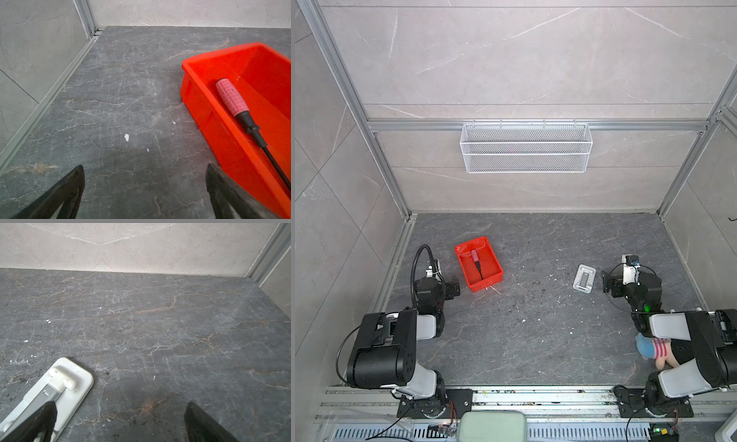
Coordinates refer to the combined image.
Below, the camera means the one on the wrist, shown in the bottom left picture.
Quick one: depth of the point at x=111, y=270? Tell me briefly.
I'd say 41.9 cm.
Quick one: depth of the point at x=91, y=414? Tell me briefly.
I'd say 15.6 cm.
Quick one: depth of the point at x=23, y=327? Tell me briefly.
I'd say 22.3 cm.
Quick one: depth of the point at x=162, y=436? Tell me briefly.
I'd say 15.7 cm.
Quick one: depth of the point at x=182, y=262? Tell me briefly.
I'd say 41.8 cm.
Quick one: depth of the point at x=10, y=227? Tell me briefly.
I'd say 32.0 cm.
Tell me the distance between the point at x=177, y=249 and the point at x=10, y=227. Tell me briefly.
It's about 49.3 cm.
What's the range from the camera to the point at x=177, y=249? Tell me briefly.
It's roughly 39.3 cm from the lens.
